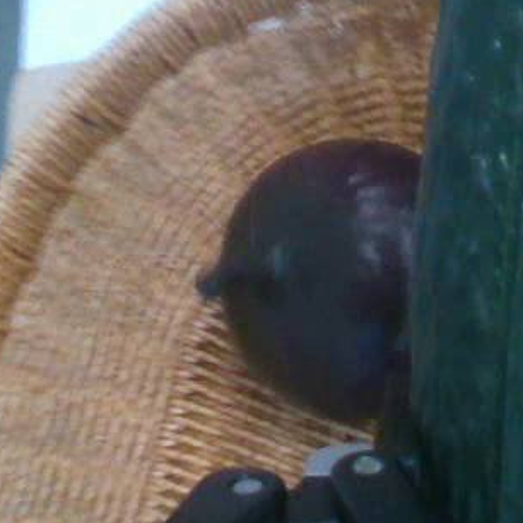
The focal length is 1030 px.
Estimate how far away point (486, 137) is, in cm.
13.1
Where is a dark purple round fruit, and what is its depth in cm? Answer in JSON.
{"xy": [308, 279], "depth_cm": 25.8}
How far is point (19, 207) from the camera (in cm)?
30.5
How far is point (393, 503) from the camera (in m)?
0.122
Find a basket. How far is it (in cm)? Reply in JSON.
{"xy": [88, 390], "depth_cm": 32.1}
